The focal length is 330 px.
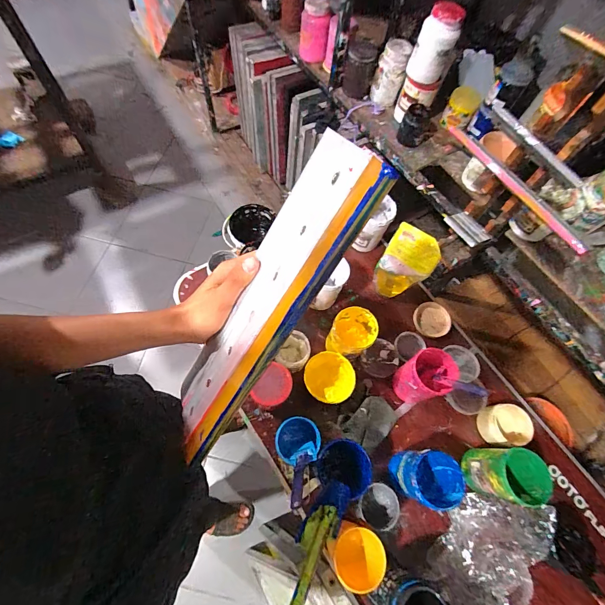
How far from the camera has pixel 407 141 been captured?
99.9cm

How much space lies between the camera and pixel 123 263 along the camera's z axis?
66.12 inches

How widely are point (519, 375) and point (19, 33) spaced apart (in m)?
2.443

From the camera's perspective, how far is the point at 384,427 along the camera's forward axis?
2.352ft

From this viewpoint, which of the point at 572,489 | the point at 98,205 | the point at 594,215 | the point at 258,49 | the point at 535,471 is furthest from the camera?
the point at 98,205

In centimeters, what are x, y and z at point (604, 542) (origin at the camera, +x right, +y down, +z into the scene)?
(64.8, 51.4, 70.3)

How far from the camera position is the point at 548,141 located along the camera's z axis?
0.639 m

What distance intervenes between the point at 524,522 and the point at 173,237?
174.1 cm

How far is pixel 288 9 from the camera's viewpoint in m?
1.233

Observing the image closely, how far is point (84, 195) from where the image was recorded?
1610 millimetres

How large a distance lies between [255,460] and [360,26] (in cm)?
151.0

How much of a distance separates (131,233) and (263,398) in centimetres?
140.6

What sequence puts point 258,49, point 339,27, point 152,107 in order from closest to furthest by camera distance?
1. point 339,27
2. point 258,49
3. point 152,107

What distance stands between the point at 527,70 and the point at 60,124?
1892 mm

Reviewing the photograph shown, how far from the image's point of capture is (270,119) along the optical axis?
59.37 inches

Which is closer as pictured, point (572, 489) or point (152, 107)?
point (572, 489)

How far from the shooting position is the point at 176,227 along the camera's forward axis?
5.763 ft

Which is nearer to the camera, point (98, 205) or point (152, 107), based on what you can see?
point (98, 205)

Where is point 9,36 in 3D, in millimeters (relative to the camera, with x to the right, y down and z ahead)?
(-1151, -1045, 1277)

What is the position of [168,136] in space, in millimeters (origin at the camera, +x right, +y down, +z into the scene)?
(-818, -1015, 1979)

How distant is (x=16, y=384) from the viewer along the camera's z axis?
0.415 m

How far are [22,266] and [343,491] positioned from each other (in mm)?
1835

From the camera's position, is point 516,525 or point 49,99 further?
point 49,99
